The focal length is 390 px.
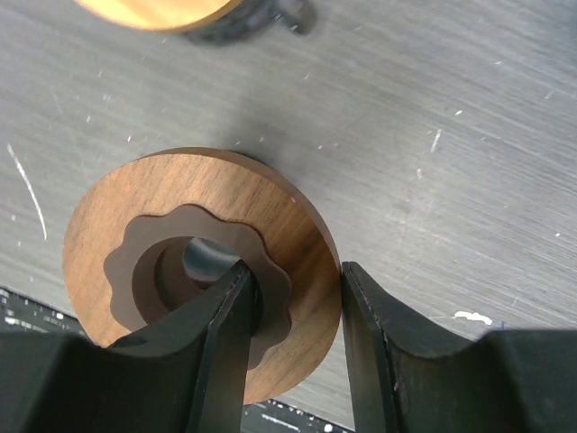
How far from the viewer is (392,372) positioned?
6.1 centimetres

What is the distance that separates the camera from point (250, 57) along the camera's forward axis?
284 mm

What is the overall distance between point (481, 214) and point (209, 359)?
10.87 inches

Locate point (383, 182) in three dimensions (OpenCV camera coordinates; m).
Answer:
(0.073, -0.026, 0.297)

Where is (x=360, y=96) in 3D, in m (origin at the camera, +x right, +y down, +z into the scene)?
(0.052, -0.087, 0.282)

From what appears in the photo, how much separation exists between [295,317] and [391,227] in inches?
7.53

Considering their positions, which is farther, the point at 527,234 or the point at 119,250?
the point at 527,234

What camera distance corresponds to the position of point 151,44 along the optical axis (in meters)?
0.289

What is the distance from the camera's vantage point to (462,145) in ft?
0.930

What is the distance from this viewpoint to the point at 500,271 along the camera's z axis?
305mm

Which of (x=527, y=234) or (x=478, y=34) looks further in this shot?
(x=527, y=234)

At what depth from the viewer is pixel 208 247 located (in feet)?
0.531

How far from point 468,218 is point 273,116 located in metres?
0.169

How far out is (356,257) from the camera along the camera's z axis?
0.315 meters

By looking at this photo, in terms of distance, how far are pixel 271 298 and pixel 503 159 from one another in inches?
9.28

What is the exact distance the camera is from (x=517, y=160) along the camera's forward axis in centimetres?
28.2

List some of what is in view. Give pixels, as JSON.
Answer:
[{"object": "wooden ring", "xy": [152, 207]}]

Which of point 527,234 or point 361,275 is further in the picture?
point 527,234
